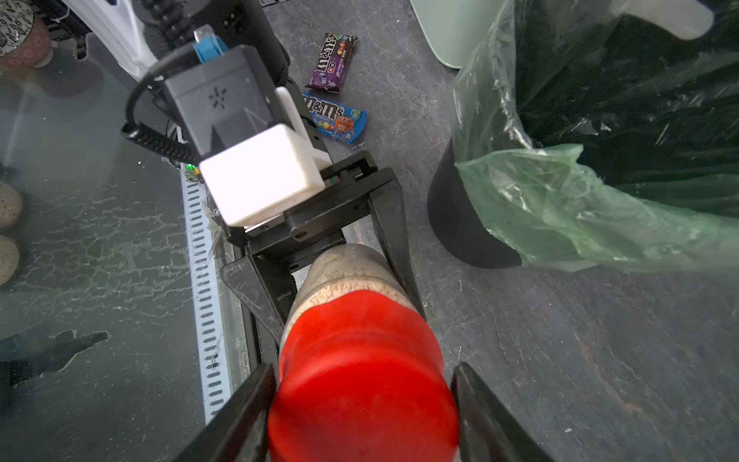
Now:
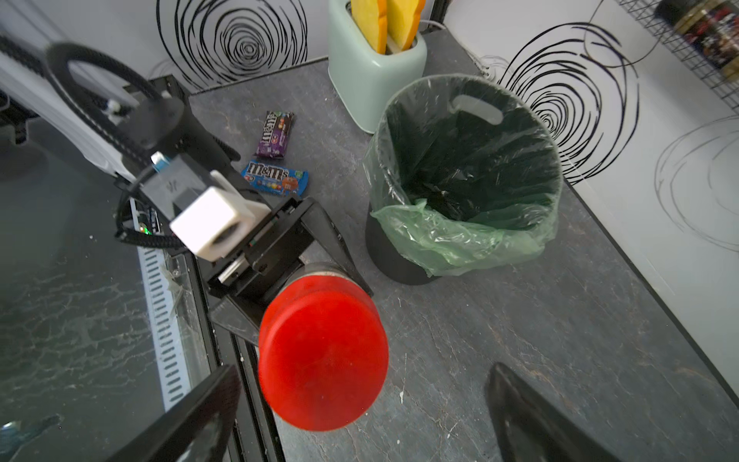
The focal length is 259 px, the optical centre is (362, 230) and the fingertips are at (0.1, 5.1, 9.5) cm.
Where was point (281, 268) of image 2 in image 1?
[319, 237]
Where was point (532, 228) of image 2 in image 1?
out of view
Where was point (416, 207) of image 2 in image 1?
[564, 155]
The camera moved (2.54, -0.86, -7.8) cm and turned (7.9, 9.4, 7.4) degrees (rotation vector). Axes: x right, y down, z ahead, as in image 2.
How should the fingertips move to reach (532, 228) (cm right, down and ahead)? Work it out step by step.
In image 1: out of view, so can't triangulate
Estimated depth ≈ 24.5 cm
Right of the camera = (x - centre x) × depth / focal length = (532 - 362) × 24.5 / 259 = 16.1 cm
Down from the camera = (y - centre y) × depth / focal length = (228 - 230) × 24.5 / 259 = -0.2 cm
Offset = (right, down, depth) - fingertips = (16.1, -0.2, 24.5) - (0.1, 5.1, 9.5) = (16.0, -5.3, 15.0) cm
Between the fingers? no
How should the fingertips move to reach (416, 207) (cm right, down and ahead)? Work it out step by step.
In image 1: (564, 155)
Lens distortion: small
Corrected for the turn = (564, 155) rotated by (-7.9, -9.4, -7.4) degrees = (491, 178)
Parallax in x = 491 - 416 = 75 px
Pixels from centre = 491 - 362 = 129 px
Depth = (focal length × move right - pixels from centre × move ahead) / parallax = (259 × 2.54 - 129 × (-7.8)) / 75 = (657.86 - (-1006.2)) / 75 = 1664.06 / 75 = 22.2 cm
Right of the camera ≈ 4.7 cm
Down from the camera ≈ -1.8 cm
Offset = (right, down, depth) - fingertips = (4.7, -1.8, 22.2) - (0.1, 5.1, 9.5) = (4.6, -6.9, 12.7) cm
Between the fingers? no
